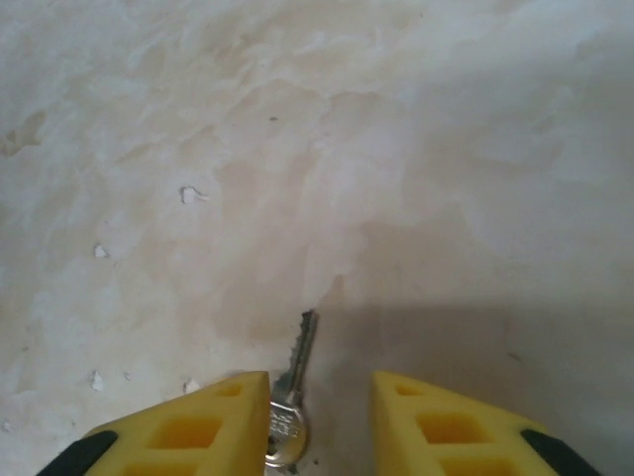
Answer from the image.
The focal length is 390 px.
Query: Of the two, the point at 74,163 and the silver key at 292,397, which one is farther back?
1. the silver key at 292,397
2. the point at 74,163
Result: 2
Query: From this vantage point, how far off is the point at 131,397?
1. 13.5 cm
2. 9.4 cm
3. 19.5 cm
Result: 1
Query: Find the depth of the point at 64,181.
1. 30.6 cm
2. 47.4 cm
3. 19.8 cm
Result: 3
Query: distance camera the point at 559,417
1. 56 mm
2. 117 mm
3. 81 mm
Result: 3
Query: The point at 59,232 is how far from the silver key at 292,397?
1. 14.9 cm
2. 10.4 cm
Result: 1
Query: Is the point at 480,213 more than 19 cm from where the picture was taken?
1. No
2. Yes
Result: 1
